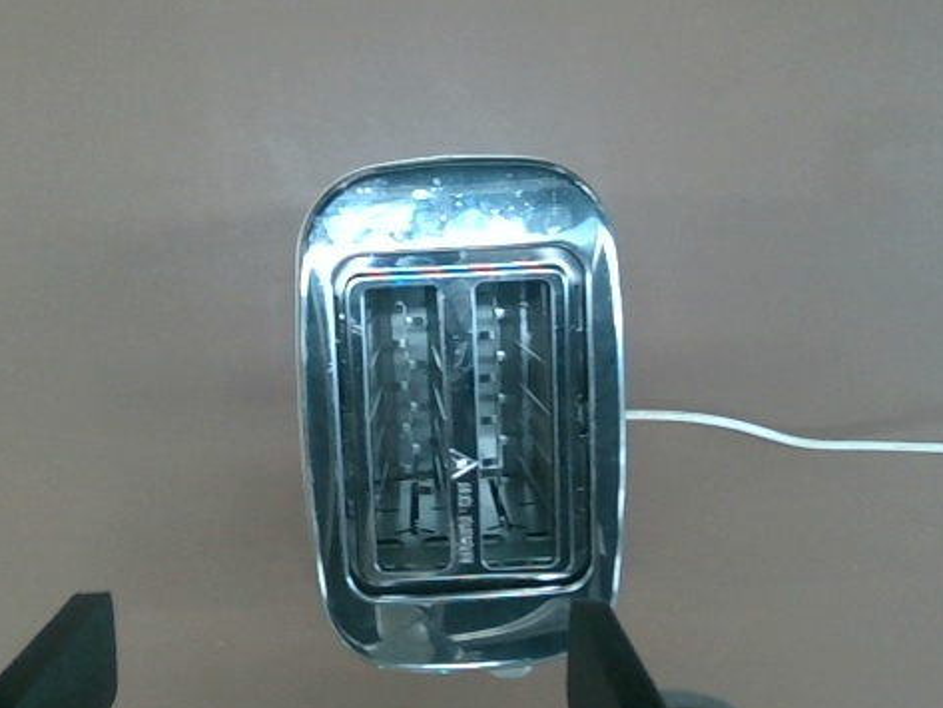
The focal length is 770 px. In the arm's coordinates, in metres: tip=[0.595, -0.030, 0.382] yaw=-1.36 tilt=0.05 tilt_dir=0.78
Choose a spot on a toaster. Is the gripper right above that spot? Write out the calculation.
Toaster: at (455, 423)
Where the gripper would land: (391, 400)
Offset right in the image: about 0.033 m
Offset up in the image: about 0.002 m
Image right, in the arm's axes = (cos(yaw), sin(yaw)) = (cos(-1.36), sin(-1.36)) = (0.209, -0.978)
Image up, in the arm's axes = (-sin(yaw), cos(yaw)) = (0.978, 0.209)
Move = offset right * image right + offset up * image up = 0.033 * (0.209, -0.978) + 0.002 * (0.978, 0.209) = (0.009, -0.032) m
Goal = tip + move = (0.595, -0.030) + (0.009, -0.032) = (0.604, -0.062) m
Distance to move = sqrt(0.009^2 + (-0.032)^2) = 0.033 m
Lined up (within 0.02 m)? 0.033 >= 0.02, so no
